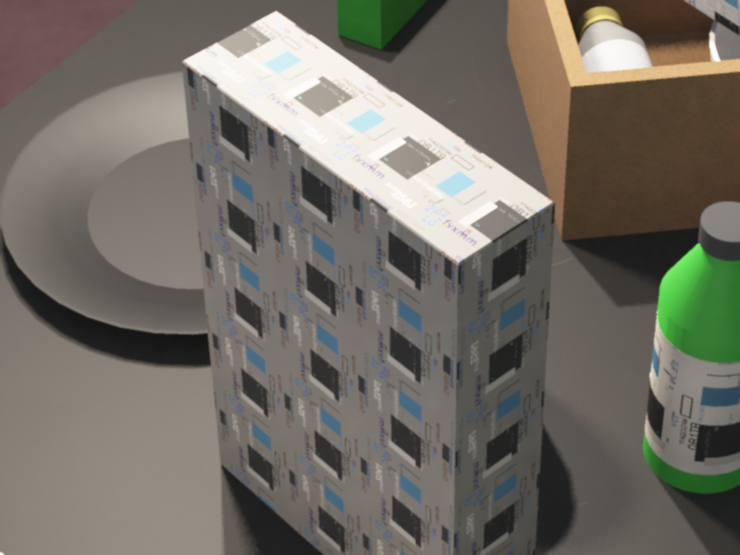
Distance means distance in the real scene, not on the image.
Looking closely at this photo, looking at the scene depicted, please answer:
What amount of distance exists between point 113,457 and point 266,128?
11.84 inches

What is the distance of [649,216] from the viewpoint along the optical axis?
131.1cm

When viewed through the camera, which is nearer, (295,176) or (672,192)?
(295,176)

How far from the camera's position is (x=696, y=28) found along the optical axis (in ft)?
4.779

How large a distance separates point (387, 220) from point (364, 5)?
538 mm

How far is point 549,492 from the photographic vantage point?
1.170 metres

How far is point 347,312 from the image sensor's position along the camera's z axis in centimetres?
98.8

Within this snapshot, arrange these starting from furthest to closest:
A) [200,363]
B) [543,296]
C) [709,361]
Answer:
1. [200,363]
2. [709,361]
3. [543,296]

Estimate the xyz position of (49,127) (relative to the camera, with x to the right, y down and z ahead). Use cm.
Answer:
(-20.4, -9.6, 137.3)

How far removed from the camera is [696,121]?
4.141 feet

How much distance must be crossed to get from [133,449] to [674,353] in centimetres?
30.7

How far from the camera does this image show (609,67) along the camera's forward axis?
135.5 centimetres

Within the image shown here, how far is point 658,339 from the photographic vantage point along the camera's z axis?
1122mm

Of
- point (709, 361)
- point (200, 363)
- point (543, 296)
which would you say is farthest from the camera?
point (200, 363)

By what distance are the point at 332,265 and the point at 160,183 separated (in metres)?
0.397

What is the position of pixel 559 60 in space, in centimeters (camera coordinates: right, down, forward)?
(11.1, -12.7, 126.3)

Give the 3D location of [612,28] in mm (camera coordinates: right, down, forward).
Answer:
(156, -160, 1383)

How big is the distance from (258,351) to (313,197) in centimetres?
14.4

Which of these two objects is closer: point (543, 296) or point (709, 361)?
point (543, 296)

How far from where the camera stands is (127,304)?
126.2 centimetres

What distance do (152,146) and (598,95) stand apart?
12.02 inches

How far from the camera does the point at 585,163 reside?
127.4 cm
